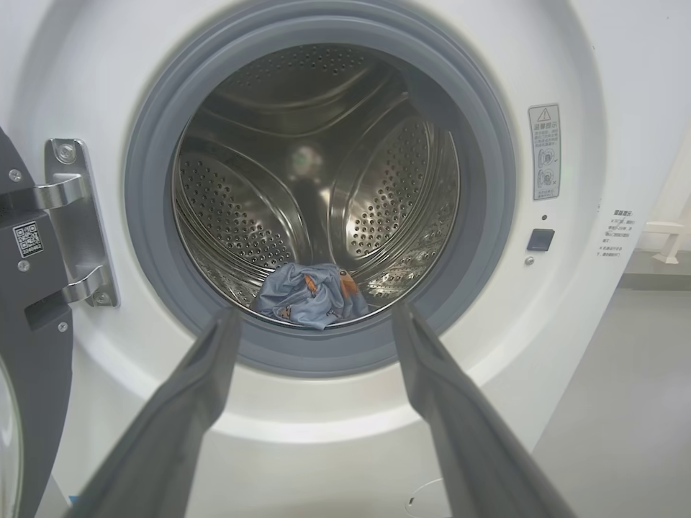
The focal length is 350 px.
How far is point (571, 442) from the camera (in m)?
0.686
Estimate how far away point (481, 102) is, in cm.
27.1
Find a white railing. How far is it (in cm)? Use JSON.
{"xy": [682, 227], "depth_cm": 133.2}
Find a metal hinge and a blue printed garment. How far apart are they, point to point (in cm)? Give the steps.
Metal hinge: at (65, 196), depth ~ 24.4 cm
Blue printed garment: at (301, 297), depth ~ 44.6 cm
Offset in the image plane ~ 17.6 cm
Depth offset = 44.6 - 24.4 = 20.2 cm
Total distance = sqrt(offset in the image plane**2 + depth offset**2) = sqrt(17.6**2 + 20.2**2) = 26.8 cm
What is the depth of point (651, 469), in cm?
63.0
